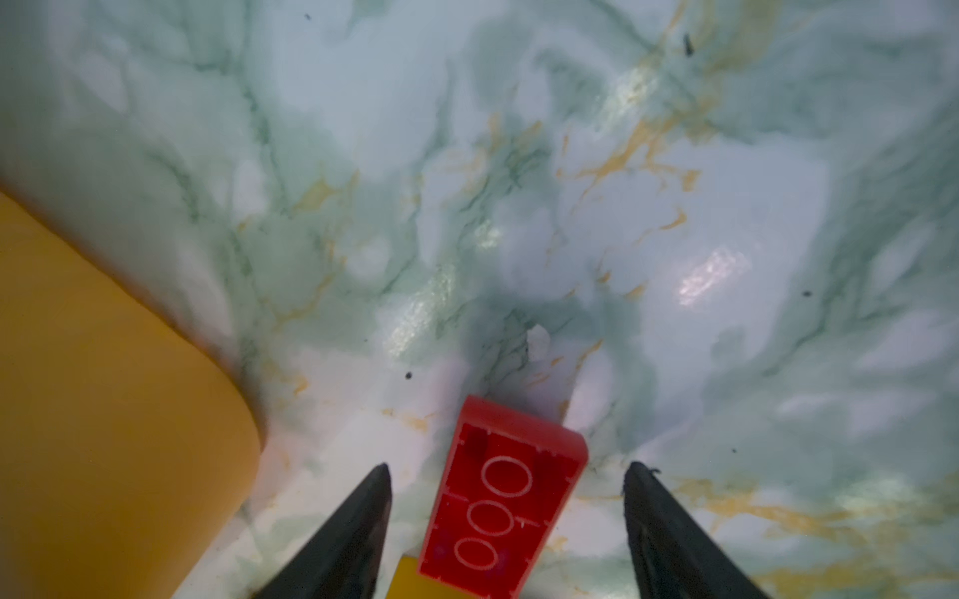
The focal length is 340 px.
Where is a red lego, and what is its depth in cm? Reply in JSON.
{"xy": [517, 460], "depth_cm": 8.3}
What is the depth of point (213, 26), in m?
0.077
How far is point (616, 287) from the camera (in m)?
0.085
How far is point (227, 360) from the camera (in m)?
0.114
